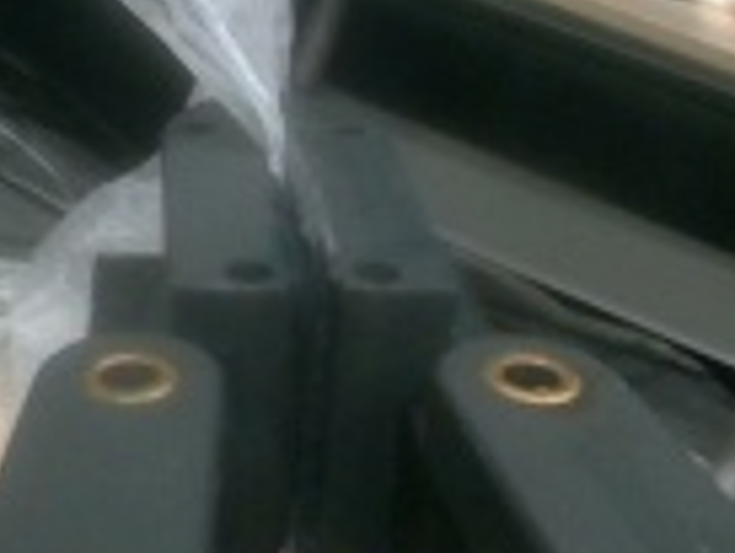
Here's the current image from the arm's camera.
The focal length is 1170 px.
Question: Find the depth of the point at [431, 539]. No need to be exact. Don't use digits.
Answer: eight centimetres

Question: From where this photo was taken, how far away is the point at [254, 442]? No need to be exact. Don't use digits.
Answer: eight centimetres

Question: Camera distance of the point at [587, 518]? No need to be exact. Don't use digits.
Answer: six centimetres

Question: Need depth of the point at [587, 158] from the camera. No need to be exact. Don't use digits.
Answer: one hundred sixty-six centimetres

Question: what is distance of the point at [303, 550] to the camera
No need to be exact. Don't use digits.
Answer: nine centimetres

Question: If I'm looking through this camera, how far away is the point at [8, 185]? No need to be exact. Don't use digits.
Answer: one hundred eighty-six centimetres

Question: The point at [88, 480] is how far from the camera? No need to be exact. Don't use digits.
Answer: six centimetres

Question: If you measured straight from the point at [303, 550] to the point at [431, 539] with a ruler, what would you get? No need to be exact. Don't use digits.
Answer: one centimetre

